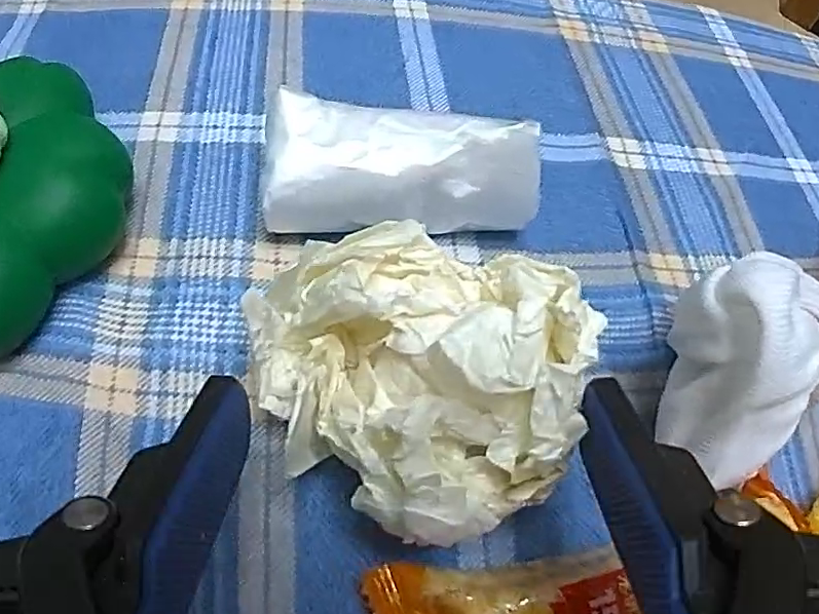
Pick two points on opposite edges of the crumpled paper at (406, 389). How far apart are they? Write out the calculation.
Actual size ≈ 5.1 cm
Edges: (368, 517), (449, 251)
Size in pixels = √((449 − 368)² + (517 − 251)²) = 278 px
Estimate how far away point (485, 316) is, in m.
0.107
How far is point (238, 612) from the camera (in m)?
0.110
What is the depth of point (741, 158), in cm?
22.0
